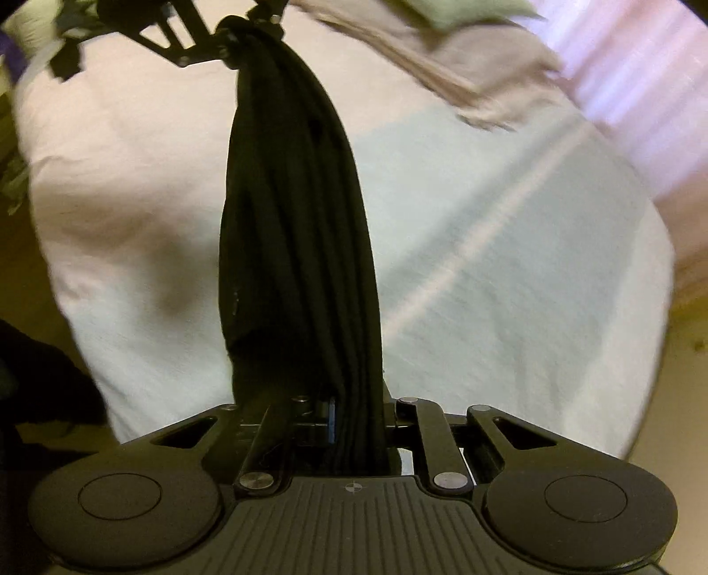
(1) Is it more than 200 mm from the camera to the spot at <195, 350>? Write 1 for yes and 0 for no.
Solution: 1
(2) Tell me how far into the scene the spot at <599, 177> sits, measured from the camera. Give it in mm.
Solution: 696 mm
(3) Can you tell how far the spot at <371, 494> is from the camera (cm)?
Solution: 5.4 cm
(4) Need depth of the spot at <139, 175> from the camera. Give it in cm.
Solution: 42.1 cm
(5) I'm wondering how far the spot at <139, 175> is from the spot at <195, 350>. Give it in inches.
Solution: 11.9 in
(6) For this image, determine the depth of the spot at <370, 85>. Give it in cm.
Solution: 60.9 cm
